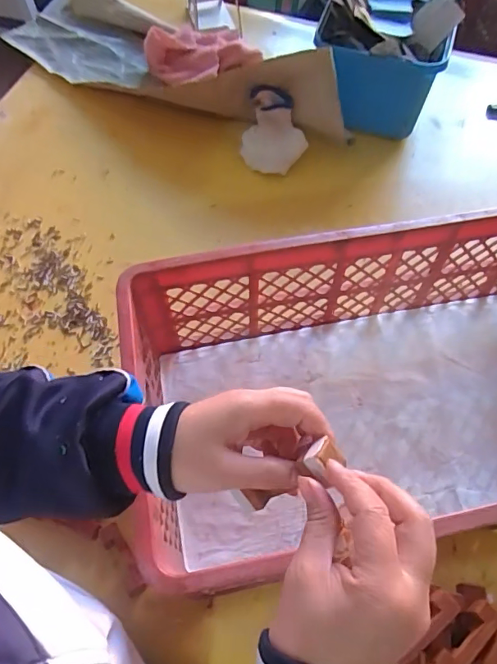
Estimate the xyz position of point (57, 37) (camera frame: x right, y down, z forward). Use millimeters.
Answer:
(-389, -601, 1012)

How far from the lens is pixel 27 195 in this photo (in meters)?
0.825

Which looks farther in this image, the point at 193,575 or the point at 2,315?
the point at 2,315

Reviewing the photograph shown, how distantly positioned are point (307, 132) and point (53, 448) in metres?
0.704

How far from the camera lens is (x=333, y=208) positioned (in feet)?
2.653

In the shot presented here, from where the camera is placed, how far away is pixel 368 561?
8.17 inches

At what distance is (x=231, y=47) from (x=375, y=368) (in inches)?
27.13

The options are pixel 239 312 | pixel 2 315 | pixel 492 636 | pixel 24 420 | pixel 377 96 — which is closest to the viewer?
pixel 24 420

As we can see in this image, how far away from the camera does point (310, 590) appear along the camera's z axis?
21.7 cm

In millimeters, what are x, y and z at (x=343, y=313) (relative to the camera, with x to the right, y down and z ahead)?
(134, -24, 651)

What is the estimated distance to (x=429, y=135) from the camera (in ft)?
2.845

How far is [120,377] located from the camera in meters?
0.322

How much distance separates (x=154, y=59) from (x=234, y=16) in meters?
0.244

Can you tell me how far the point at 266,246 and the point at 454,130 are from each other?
59.6cm

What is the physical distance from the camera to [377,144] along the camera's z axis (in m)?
0.840

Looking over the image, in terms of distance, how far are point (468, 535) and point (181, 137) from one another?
0.757m

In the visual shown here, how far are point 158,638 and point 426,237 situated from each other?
52.9 centimetres

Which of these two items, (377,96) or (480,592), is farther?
(377,96)

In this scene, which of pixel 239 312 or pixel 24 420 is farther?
pixel 239 312

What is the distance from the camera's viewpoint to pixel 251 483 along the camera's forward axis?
0.898 feet

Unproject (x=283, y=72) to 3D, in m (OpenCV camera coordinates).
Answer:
(0.058, -0.414, 0.772)

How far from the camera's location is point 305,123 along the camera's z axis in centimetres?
80.9

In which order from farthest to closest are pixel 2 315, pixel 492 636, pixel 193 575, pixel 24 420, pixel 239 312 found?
pixel 2 315 > pixel 239 312 > pixel 492 636 > pixel 193 575 > pixel 24 420
